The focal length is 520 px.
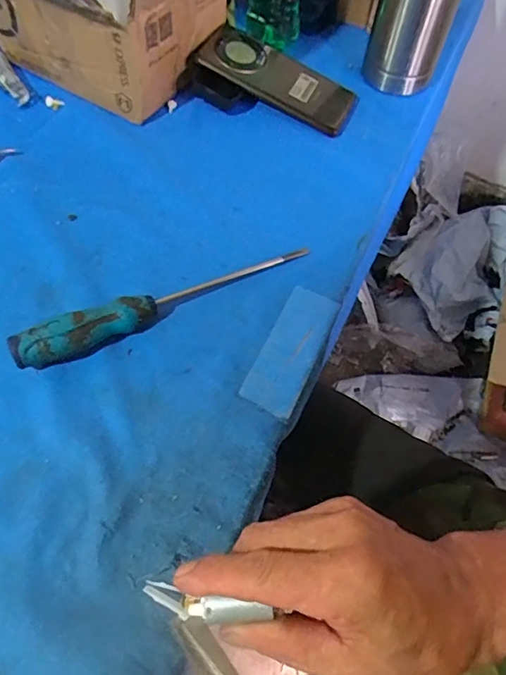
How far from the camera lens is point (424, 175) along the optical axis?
936 mm

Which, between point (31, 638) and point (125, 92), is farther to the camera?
point (125, 92)

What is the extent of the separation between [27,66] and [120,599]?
1.724 ft

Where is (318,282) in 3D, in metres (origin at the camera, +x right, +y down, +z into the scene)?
(0.056, -0.047, 0.440)

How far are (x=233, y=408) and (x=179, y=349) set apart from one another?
0.211 ft

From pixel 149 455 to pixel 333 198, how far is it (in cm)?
29.3

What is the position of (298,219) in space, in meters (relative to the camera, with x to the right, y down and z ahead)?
(0.042, -0.110, 0.479)

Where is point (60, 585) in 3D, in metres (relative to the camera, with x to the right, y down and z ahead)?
(-0.117, 0.150, 0.311)

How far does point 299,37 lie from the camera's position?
59.7 centimetres

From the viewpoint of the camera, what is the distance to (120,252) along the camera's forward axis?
442 millimetres

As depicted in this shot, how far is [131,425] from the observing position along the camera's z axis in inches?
14.43

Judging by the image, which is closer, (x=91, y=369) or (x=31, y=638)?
(x=31, y=638)

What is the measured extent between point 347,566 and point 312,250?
29.0 centimetres

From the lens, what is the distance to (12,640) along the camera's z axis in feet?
0.967

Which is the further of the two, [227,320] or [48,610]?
[227,320]

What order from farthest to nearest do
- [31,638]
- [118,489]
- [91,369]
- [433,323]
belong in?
[433,323] → [91,369] → [118,489] → [31,638]

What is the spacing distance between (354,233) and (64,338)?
0.267 m

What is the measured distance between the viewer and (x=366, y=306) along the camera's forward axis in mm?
1018

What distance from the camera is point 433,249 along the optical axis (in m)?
1.027

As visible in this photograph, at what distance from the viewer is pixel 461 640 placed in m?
0.235

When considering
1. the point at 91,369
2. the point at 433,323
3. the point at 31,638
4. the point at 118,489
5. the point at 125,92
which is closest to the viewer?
the point at 31,638

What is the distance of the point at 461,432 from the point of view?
102.9 cm

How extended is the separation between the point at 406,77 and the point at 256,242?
10.87 inches
